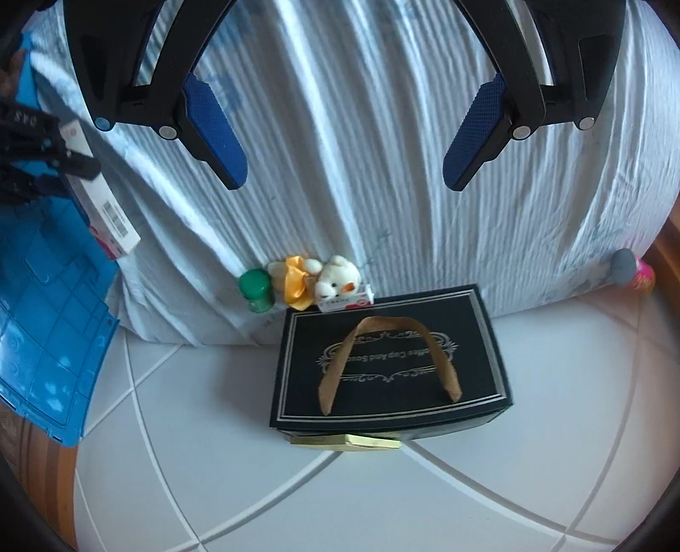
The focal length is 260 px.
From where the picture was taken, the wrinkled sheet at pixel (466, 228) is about 10.9 inches away.
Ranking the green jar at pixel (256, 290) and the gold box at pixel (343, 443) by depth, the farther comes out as the green jar.
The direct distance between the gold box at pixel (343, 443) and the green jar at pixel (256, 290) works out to 8.0 inches.
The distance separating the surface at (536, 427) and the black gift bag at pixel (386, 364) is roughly 11.2 inches.
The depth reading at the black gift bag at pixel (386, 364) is 11.3 inches.
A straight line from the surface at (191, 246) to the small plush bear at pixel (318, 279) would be 6.7 inches long.
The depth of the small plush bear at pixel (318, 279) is 11.7 inches.
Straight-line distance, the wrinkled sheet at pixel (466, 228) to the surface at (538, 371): 11.5 inches.
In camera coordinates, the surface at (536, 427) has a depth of 10.2 inches.
